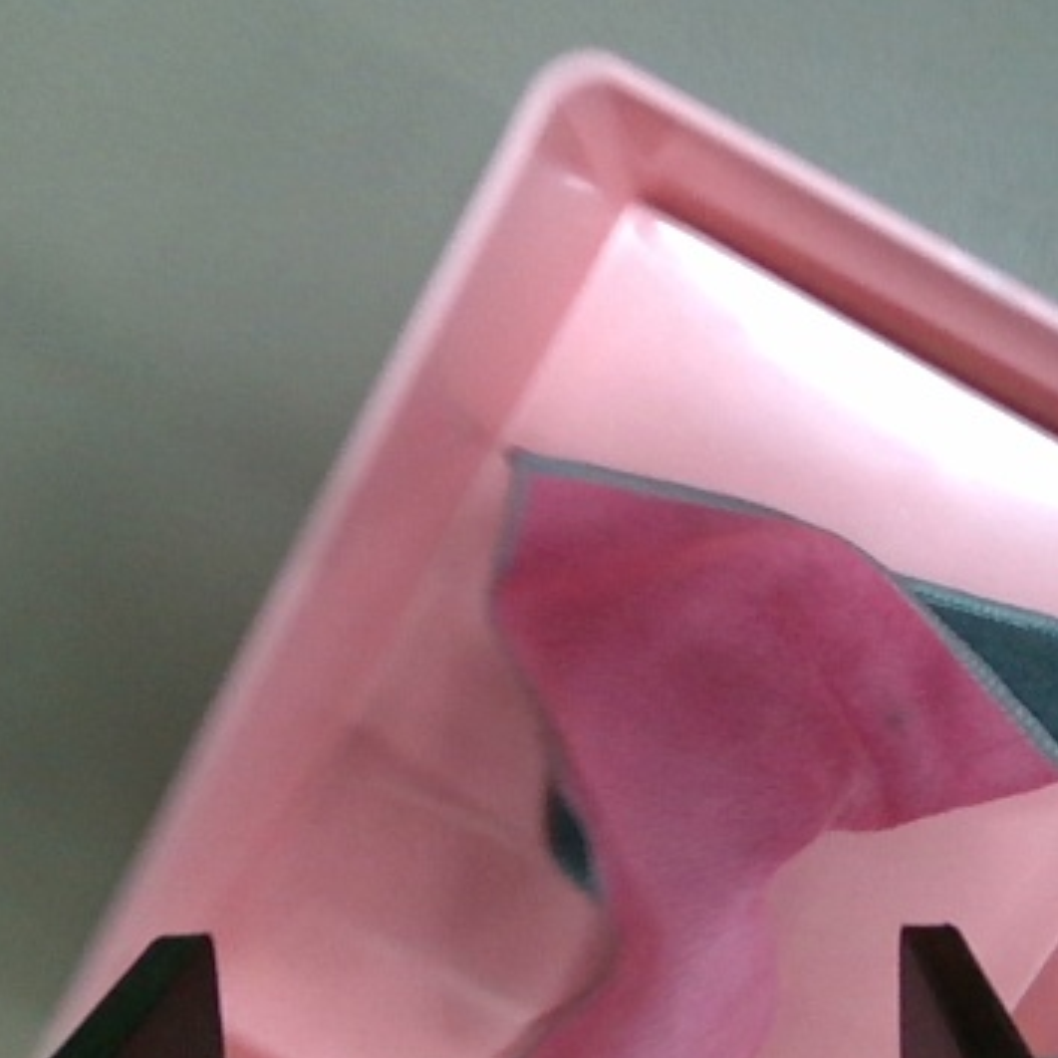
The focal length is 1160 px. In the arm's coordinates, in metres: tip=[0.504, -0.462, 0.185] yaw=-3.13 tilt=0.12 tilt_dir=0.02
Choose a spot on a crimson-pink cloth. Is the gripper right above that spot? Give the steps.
Crimson-pink cloth: pixel (742, 685)
Where the gripper would land: (663, 677)
Offset right in the image ≈ 0.022 m
Offset up in the image ≈ -0.002 m
Image right, in the arm's axes = (cos(yaw), sin(yaw)) = (cos(-3.13), sin(-3.13)) = (-1.000, -0.012)
Image up, in the arm's axes = (-sin(yaw), cos(yaw)) = (0.012, -1.000)
Move = offset right × image right + offset up × image up = 0.022 × (-1.000, -0.012) + (-0.002) × (0.012, -1.000) = (-0.022, 0.002) m
Goal = tip + move = (0.504, -0.462) + (-0.022, 0.002) = (0.482, -0.460) m
Length of the move = √((-0.022)² + 0.002²) = 0.022 m
Lined up (within 0.02 m)? 0.022 ≥ 0.02, so no
